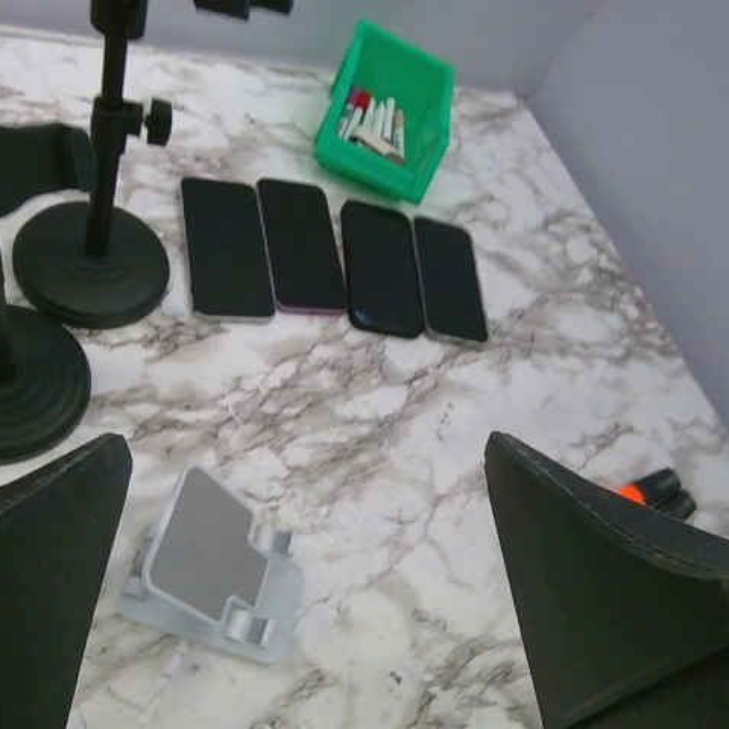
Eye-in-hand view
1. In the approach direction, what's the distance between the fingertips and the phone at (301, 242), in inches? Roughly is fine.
The approach-axis offset between the TCP and the phone at (301, 242) is 14 in.
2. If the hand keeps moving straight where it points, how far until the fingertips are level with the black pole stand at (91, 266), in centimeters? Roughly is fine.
The fingertips would draw even with the black pole stand at (91, 266) after a forward move of 26 cm.
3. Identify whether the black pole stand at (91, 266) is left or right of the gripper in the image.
Relative to the end effector, the black pole stand at (91, 266) falls on the left.
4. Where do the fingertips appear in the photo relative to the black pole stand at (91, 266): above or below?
In the photo, the fingertips are below the black pole stand at (91, 266).
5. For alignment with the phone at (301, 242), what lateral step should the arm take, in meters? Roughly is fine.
The side-to-side move that centers the gripper on the phone at (301, 242) is 0.02 m to the left.
